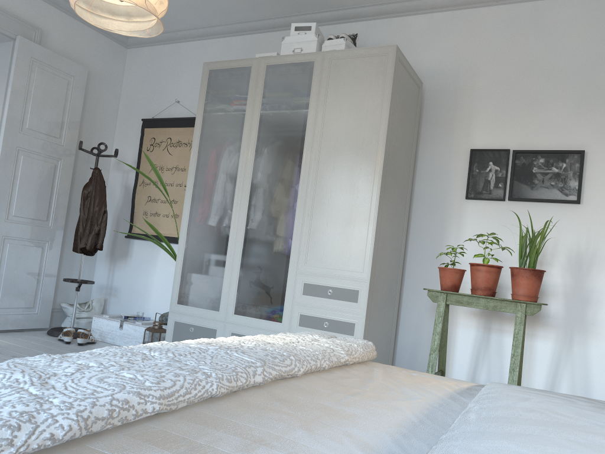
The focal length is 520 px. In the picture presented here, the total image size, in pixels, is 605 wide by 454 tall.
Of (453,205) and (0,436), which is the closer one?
(0,436)

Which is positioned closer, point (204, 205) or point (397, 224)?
point (397, 224)

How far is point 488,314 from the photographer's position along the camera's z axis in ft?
11.1

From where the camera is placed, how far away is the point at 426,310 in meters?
3.57

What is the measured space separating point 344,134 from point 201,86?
121 cm

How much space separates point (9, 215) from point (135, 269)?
1.13m

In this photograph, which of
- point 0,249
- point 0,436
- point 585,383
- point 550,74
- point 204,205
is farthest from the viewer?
point 204,205

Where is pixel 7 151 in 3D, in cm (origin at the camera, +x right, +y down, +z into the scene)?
(-232, -67, 411)

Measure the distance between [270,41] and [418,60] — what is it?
1321mm

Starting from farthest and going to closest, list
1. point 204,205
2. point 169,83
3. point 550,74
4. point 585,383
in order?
point 204,205 → point 169,83 → point 550,74 → point 585,383

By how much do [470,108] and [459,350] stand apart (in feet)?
5.37

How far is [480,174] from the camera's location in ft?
11.5

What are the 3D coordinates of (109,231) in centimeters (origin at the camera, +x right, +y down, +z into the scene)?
(-185, -5, 502)

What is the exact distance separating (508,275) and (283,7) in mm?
2642

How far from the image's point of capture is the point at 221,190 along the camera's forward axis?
6.11 metres

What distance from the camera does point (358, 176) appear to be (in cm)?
311

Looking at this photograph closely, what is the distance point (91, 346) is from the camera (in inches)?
161

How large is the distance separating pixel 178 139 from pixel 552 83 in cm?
303

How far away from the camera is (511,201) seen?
340 cm

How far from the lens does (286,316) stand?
3217 mm

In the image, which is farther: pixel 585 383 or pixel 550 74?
pixel 550 74

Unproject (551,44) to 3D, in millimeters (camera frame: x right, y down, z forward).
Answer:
(1615, -1248, 3397)

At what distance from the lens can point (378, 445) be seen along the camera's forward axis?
78 centimetres
